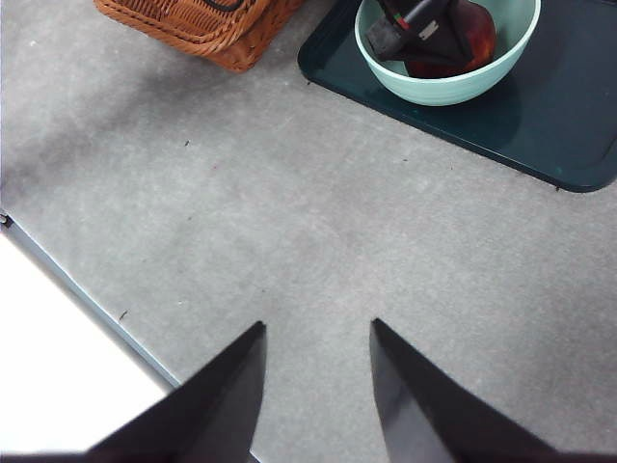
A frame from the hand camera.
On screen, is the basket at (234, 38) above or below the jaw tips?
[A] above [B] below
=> [A]
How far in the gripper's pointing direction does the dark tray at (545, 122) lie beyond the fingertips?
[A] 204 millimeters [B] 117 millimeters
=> [A]
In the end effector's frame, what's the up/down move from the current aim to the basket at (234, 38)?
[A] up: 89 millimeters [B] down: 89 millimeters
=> [A]
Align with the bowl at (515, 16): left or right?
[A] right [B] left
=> [A]
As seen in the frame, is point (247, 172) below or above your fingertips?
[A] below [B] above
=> [B]
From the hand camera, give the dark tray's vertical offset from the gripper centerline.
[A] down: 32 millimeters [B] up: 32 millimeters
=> [B]
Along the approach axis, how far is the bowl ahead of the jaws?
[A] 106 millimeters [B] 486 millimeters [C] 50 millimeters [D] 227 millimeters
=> [D]
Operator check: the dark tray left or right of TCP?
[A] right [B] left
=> [A]
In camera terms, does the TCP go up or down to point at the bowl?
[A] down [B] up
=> [B]
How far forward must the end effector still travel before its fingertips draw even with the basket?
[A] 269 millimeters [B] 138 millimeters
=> [A]
